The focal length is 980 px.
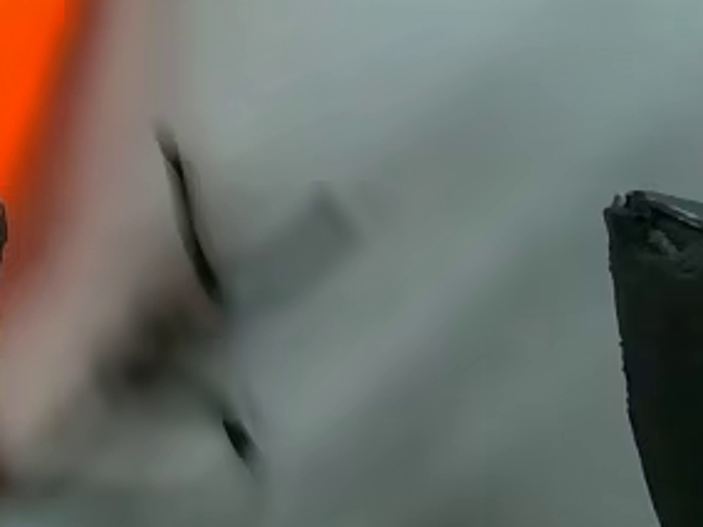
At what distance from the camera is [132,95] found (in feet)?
0.52

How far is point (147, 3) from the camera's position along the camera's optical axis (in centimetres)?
16.5

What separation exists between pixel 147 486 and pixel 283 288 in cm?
3.3

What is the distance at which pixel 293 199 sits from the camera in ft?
0.48

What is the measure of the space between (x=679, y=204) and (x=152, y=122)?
0.291 ft

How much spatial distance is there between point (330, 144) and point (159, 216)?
0.093 feet

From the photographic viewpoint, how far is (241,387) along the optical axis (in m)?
0.14

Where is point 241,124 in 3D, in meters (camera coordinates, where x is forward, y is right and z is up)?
(0.154, -0.017, 0.022)

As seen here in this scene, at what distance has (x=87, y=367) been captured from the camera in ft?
0.46

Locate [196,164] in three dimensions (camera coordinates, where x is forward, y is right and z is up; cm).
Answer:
(15.2, -2.4, 1.6)

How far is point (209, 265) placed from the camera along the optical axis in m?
0.14

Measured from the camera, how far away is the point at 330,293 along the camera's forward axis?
140mm

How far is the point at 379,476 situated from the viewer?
0.413 feet

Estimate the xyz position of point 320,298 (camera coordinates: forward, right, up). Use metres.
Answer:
(0.140, -0.005, -0.005)

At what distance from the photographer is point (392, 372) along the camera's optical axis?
0.436ft
